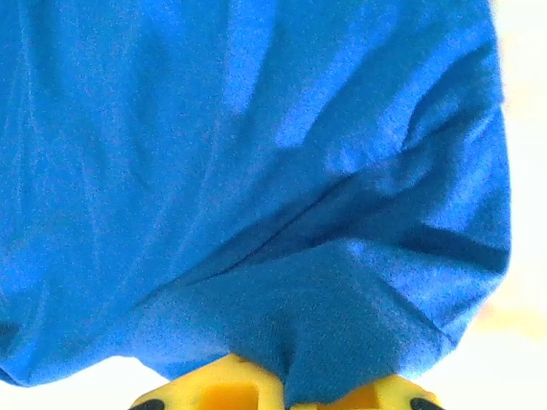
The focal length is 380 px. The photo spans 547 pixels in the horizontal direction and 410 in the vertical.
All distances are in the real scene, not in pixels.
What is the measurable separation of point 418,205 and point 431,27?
59mm

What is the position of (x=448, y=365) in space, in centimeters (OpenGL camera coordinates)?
(5.8, -5.3, -12.1)

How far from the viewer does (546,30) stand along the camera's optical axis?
11.0cm

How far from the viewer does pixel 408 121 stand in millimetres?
126

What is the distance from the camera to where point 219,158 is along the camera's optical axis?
0.171 meters

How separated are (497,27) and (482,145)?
1.54 inches

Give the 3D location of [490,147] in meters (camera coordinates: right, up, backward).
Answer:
(0.066, 0.018, -0.114)

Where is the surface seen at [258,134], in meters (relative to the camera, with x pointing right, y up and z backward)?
(-0.006, 0.029, -0.158)

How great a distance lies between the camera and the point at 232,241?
163 mm

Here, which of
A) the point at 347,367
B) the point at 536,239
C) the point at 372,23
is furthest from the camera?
the point at 372,23

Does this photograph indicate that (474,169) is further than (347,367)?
Yes

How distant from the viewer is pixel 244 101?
16.6cm

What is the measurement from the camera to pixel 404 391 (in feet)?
0.212

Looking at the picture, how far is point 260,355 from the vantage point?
80mm

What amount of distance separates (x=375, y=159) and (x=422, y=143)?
1.7 centimetres

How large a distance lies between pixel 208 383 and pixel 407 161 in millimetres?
93

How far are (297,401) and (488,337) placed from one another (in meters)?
0.082

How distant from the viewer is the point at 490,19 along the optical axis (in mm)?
116

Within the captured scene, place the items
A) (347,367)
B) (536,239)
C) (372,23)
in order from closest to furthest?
(347,367), (536,239), (372,23)

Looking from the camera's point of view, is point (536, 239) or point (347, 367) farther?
point (536, 239)

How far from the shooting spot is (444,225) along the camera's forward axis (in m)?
0.113

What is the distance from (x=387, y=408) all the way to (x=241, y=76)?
14.4cm

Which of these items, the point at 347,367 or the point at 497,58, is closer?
the point at 347,367
